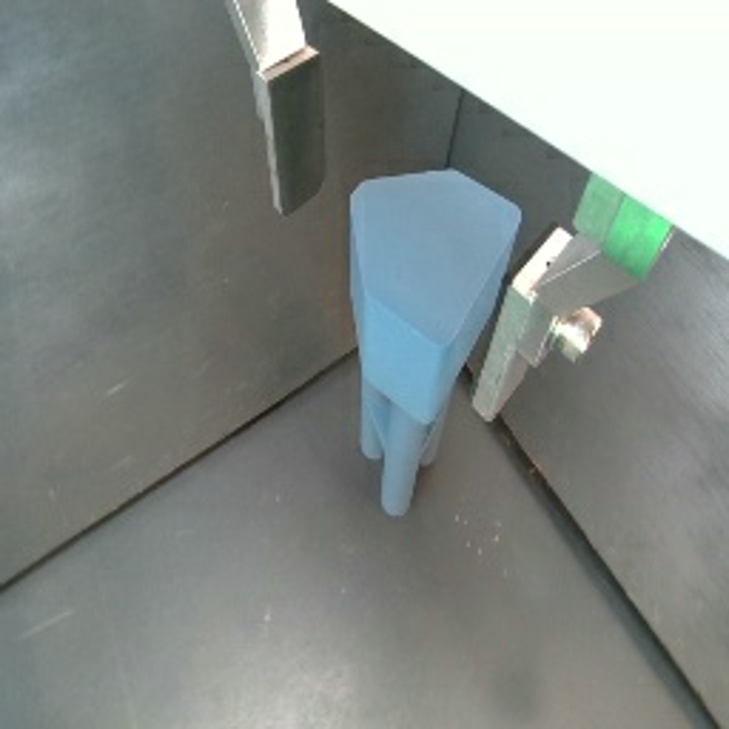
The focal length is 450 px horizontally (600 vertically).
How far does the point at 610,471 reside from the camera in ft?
0.827

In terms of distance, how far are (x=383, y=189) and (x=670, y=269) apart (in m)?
0.175

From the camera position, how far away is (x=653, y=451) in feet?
0.790

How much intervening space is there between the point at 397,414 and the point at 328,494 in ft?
0.324

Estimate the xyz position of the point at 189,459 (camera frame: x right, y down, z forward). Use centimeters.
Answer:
(-10.5, 4.4, 28.1)

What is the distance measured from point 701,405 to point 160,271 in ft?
0.990

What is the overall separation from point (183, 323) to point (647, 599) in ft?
0.941

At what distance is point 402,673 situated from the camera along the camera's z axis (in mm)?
238

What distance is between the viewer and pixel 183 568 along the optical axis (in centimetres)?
26.1

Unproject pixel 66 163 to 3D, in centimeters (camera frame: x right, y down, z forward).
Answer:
(-15.4, -8.2, 23.6)

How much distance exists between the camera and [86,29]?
0.232 metres

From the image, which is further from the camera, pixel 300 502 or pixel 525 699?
pixel 300 502

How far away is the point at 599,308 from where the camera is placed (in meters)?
0.261

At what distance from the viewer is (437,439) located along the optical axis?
278mm

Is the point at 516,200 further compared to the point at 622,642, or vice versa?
the point at 516,200

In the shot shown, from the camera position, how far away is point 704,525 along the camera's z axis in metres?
0.226

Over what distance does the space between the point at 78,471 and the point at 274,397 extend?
0.119 metres

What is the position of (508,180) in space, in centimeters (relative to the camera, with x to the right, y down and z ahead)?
(10.3, -9.5, 29.9)

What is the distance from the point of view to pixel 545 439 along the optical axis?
0.898ft

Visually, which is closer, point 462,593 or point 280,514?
point 462,593

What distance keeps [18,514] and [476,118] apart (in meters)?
0.344
